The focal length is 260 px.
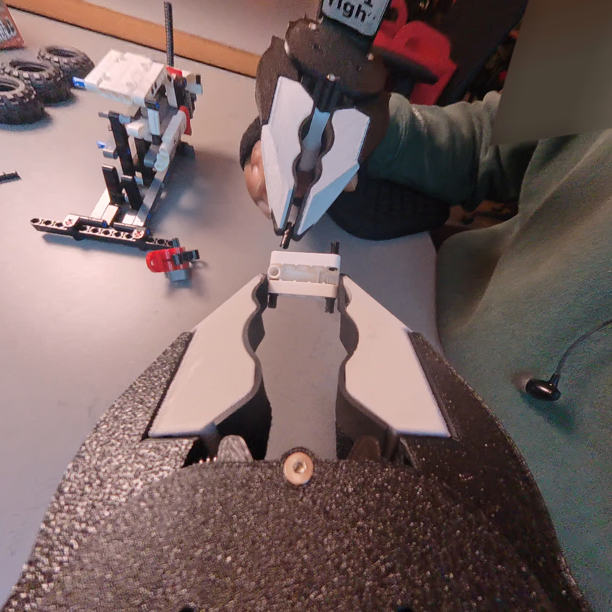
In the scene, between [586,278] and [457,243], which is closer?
[586,278]

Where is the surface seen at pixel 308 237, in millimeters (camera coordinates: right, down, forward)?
(3, -73, 273)

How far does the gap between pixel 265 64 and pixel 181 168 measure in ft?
0.557

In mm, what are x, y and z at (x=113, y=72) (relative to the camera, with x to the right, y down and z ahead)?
(-148, -181, 199)

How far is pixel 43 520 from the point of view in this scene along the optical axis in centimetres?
12.0

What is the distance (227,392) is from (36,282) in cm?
20.5

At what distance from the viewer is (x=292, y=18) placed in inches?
26.58

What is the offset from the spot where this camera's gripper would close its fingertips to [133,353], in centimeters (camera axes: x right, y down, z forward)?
(-11.4, 4.6, 1.7)

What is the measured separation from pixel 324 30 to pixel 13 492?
1.057 feet

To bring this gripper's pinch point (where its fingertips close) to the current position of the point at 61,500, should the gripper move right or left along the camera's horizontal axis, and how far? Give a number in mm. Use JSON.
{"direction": "left", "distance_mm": 49}

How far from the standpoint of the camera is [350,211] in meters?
0.285

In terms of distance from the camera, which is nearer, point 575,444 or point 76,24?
point 575,444

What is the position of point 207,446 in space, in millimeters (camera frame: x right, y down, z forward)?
(-24, 34, 62)

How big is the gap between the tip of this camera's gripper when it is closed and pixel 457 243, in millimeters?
221

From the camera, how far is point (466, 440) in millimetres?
61

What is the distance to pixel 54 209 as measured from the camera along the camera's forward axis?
0.218 m

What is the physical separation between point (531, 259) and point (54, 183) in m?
0.406

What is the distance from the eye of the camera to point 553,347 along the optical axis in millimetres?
161

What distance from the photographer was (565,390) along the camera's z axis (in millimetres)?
154

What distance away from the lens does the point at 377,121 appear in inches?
6.84

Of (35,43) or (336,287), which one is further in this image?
(35,43)

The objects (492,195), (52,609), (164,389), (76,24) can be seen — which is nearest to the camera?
(52,609)

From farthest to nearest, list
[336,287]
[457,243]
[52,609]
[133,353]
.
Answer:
[457,243], [133,353], [336,287], [52,609]

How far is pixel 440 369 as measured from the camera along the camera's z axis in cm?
8.0

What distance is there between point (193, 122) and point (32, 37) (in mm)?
281

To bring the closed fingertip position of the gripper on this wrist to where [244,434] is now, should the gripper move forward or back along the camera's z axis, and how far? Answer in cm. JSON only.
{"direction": "back", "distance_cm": 7.9}
